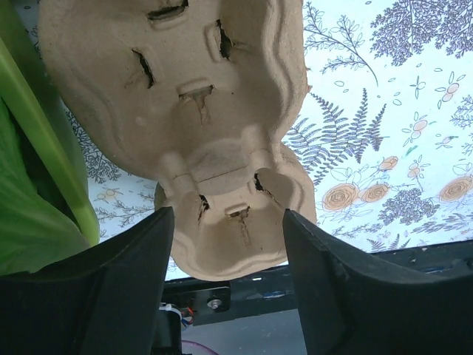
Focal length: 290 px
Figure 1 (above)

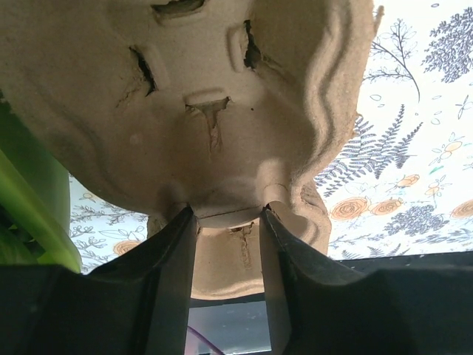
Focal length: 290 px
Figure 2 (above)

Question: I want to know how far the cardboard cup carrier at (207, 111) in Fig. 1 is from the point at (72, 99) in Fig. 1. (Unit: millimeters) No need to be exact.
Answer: Approximately 69 millimetres

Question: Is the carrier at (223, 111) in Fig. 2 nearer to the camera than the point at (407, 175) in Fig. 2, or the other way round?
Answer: The carrier at (223, 111) in Fig. 2

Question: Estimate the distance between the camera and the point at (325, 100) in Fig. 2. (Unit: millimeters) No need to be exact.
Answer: Approximately 96 millimetres

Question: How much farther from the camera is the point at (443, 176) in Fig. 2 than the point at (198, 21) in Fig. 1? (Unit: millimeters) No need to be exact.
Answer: 110 millimetres

